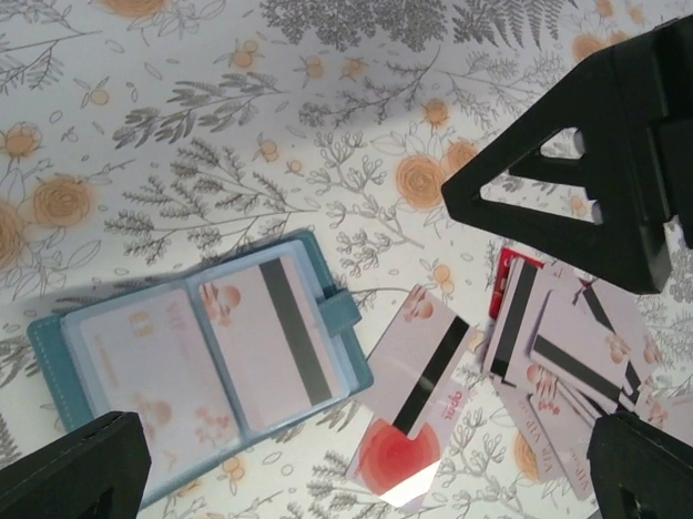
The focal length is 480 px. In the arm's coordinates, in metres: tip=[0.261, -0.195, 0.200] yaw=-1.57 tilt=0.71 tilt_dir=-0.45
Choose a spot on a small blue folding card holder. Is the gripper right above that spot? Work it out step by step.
Small blue folding card holder: at (220, 352)
Spot straight below the gripper: (254, 388)
Gap right in the image ≈ -0.019 m
Gap up in the image ≈ 0.020 m
Image right, in the arm's axes = (cos(yaw), sin(yaw)) = (cos(-1.57), sin(-1.57)) = (0.001, -1.000)
Image up, in the arm's axes = (-sin(yaw), cos(yaw)) = (1.000, 0.001)
Move = gap right · image right + gap up · image up = -0.019 · (0.001, -1.000) + 0.020 · (1.000, 0.001) = (0.020, 0.019) m
Goal = tip + move = (0.261, -0.195) + (0.020, 0.019) = (0.281, -0.176) m
Distance to move = √(0.020² + 0.019²) = 0.028 m
Lined up (within 0.02 m)? 0.028 ≥ 0.02, so no
